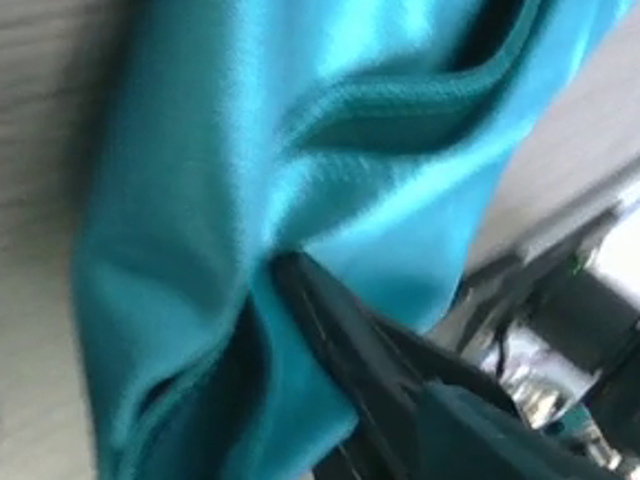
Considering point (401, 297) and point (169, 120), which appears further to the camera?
point (401, 297)

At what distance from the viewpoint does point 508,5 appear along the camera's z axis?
8.27 inches

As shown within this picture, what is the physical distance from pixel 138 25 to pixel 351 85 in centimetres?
5.5

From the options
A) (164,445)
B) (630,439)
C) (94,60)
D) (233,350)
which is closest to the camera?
(94,60)

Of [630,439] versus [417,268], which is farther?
[630,439]

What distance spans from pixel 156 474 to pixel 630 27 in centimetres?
27.9

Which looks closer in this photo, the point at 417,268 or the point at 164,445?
the point at 164,445

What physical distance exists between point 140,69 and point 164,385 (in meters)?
0.06

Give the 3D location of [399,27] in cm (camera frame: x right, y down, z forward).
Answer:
(1.5, -4.2, 17.6)

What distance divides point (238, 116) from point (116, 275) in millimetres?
33

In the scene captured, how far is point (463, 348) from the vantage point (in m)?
0.55

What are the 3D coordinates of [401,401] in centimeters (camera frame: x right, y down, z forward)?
(1.7, 3.5, 19.2)

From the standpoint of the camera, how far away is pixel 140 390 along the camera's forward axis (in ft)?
0.47

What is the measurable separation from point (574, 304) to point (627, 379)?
57 mm

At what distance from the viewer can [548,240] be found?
526mm

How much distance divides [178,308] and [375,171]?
6.5 cm

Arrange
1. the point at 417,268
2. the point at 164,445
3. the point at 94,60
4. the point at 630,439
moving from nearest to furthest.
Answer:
the point at 94,60, the point at 164,445, the point at 417,268, the point at 630,439

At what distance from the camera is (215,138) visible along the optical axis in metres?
0.13

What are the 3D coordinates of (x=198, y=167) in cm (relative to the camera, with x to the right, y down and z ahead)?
(-1.8, -1.1, 12.9)

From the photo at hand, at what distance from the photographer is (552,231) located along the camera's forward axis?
52.5 cm

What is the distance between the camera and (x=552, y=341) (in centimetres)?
57.7

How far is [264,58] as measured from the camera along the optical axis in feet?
0.43

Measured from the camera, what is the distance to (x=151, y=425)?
149mm
